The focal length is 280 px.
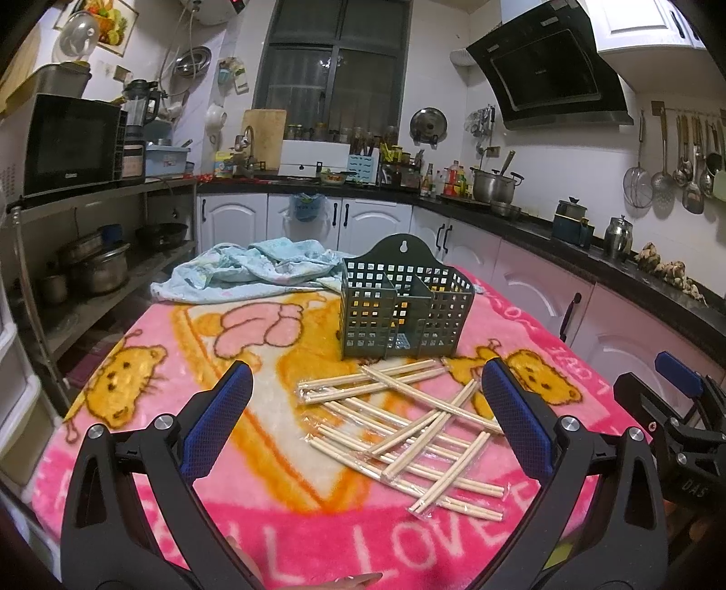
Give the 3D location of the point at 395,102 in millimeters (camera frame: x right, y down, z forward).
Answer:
(259, -1455, 1825)

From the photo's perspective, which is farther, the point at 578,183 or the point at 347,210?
the point at 347,210

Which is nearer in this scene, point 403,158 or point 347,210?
point 347,210

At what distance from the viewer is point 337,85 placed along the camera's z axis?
177.1 centimetres

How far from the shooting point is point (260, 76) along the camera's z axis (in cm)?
156.2

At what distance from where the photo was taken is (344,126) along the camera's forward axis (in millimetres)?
1892

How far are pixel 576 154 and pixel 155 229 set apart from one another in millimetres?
2140

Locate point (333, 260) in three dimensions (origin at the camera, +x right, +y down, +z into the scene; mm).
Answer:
(-66, -64, 635)

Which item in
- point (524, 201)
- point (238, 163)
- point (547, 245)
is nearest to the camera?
point (547, 245)

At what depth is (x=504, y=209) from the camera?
96.9 centimetres

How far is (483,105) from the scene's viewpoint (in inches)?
63.41

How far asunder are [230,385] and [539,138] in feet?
5.600

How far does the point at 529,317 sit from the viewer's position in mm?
548

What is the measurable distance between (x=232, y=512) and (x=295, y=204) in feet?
4.474

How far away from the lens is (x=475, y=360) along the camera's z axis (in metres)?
0.394

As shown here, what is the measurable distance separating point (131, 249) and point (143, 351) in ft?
3.764

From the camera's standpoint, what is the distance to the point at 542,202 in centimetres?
119.4
